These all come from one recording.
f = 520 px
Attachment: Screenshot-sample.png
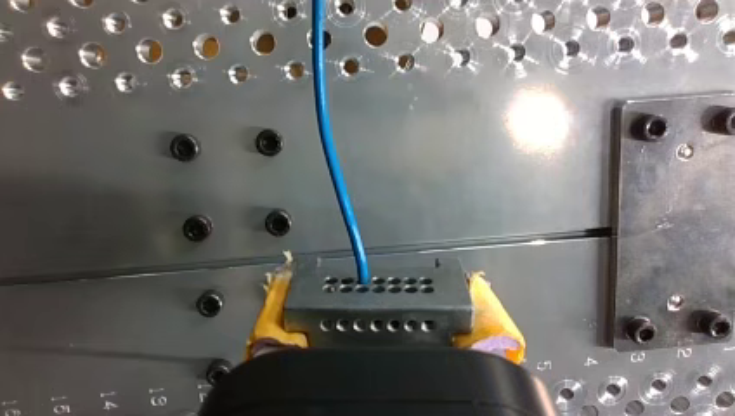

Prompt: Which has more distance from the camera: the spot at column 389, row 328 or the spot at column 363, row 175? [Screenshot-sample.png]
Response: spot at column 363, row 175

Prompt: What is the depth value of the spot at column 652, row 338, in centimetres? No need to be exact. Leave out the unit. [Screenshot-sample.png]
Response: 21

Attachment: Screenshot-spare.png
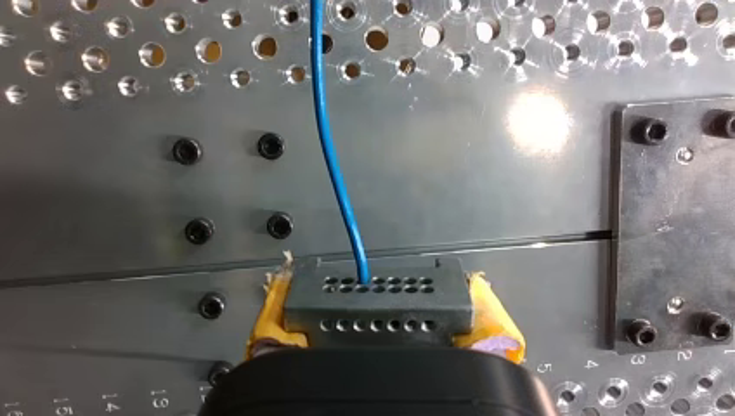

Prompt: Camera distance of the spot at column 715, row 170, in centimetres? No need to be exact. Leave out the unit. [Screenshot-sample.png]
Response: 20

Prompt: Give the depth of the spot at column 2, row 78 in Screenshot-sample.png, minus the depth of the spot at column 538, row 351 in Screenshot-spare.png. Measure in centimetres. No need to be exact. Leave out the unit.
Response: -3

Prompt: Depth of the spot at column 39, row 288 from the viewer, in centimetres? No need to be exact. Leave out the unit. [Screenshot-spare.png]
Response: 20

